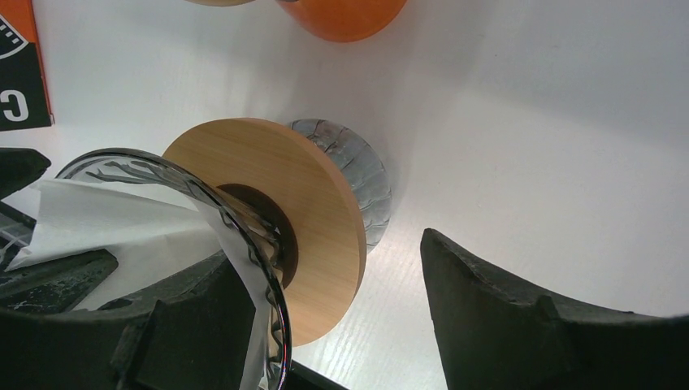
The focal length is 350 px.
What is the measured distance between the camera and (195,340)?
0.078 m

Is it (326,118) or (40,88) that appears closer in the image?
(326,118)

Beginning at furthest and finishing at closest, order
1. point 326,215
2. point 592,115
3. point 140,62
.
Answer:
point 140,62 → point 592,115 → point 326,215

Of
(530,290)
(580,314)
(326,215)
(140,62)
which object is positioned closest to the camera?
(580,314)

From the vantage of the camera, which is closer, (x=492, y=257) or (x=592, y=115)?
(x=592, y=115)

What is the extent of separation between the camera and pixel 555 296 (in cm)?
8.0

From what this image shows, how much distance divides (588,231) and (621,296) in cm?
4.9

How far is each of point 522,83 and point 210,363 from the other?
21.5 centimetres

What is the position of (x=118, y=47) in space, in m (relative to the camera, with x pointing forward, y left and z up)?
(0.299, 0.198, 0.127)

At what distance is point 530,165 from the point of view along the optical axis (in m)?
0.219

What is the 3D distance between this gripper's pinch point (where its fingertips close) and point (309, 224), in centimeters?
1.9

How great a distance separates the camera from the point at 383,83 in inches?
9.27

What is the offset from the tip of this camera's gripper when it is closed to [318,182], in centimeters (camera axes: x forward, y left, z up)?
(0.3, 1.1, 2.2)

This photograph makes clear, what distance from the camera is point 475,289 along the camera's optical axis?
3.45 inches

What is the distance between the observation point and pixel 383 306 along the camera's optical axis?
28.1 cm

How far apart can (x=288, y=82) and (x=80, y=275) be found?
0.179 metres

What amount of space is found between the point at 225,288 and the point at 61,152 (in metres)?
0.373

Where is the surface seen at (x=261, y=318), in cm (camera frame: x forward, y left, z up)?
(11.4, 2.8, -4.0)

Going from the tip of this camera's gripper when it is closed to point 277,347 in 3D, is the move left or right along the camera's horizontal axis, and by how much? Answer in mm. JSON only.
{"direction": "left", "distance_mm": 21}

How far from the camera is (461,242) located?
0.809 feet

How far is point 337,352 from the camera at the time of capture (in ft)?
1.011

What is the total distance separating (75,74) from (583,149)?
42.0 cm

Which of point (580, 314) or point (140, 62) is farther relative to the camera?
point (140, 62)

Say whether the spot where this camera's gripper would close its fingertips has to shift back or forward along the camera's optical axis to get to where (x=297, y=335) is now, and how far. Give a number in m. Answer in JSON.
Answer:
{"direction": "forward", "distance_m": 0.029}

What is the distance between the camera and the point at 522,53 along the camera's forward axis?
0.673 feet

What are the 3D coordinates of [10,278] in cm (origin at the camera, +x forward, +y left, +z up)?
(11.5, 11.1, -2.7)

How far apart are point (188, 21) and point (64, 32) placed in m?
0.140
